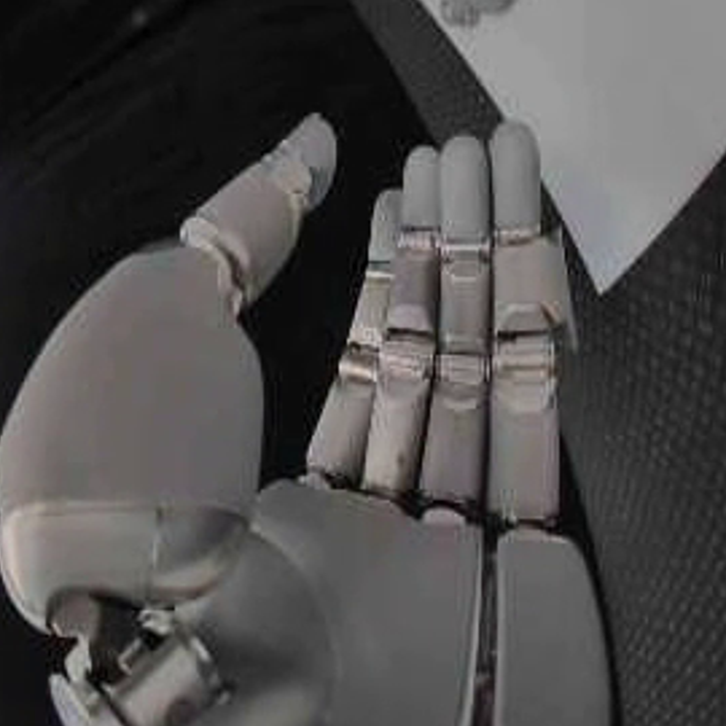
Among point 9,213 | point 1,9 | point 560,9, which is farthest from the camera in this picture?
point 9,213

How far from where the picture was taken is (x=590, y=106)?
13.7 cm

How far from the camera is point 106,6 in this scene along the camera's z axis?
74.3 centimetres

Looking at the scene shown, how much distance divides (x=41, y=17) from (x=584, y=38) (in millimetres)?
1463

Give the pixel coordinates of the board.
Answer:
[713,87]

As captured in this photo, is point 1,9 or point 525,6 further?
point 1,9

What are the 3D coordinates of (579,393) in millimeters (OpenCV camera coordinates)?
(149, 22, 235)

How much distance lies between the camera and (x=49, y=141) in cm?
90.4

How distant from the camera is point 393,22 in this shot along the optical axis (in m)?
0.314

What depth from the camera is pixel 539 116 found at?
0.175 m

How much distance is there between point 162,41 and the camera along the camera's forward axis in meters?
0.923

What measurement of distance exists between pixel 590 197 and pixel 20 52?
1587mm

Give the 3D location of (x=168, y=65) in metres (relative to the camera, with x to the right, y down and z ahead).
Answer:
(-0.616, -0.766, 0.896)

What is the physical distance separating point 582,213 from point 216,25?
1.242 meters

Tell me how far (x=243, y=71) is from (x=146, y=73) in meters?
0.413

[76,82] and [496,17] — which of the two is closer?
[496,17]

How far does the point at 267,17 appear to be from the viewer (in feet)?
2.900

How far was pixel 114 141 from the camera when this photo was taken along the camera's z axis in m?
0.862
